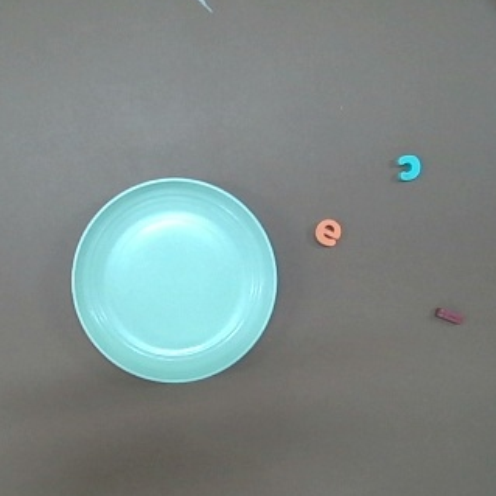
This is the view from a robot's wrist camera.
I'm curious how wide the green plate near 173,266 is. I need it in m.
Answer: 0.20 m.
